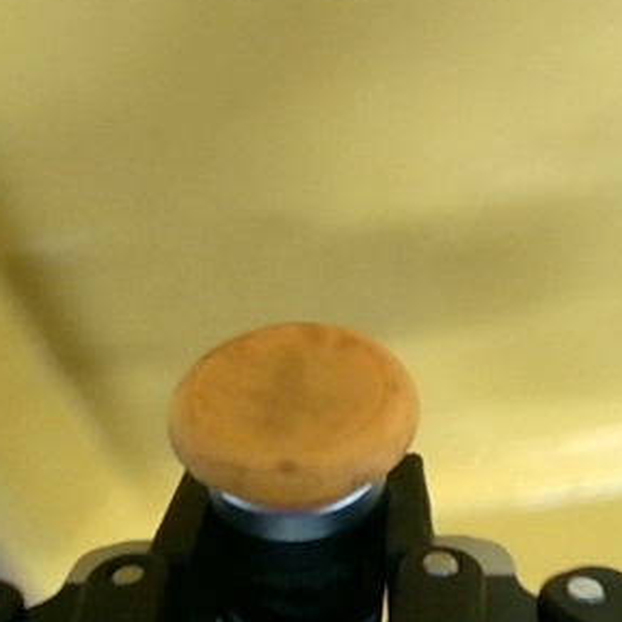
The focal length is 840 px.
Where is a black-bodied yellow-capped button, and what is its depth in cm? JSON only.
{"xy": [294, 420], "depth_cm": 12.6}
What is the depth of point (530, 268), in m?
0.200
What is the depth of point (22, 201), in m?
0.195
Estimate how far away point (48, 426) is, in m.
0.227
